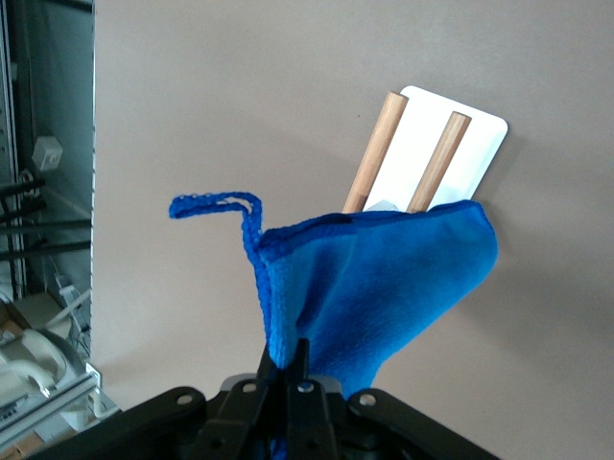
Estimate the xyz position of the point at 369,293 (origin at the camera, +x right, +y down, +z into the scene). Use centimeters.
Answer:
(2.8, 2.8, 17.7)

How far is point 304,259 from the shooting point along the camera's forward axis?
14.1cm

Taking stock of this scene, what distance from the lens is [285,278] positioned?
0.13 metres

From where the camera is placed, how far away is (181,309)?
654 mm

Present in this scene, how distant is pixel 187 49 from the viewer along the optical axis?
49.5 centimetres

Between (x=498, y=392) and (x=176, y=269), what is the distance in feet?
1.66

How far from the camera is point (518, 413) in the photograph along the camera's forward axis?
0.41 meters

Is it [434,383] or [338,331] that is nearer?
[338,331]

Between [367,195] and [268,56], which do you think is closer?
[367,195]

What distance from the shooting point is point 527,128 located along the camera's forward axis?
33.3 cm

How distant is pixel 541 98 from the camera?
1.056ft

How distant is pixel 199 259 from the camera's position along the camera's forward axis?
596 millimetres

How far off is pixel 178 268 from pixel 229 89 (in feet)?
1.02

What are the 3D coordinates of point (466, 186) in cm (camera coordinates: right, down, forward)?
(15.5, -4.7, 36.7)

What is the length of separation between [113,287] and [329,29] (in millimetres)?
634

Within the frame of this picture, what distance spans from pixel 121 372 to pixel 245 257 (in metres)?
0.51

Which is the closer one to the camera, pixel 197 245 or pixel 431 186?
pixel 431 186
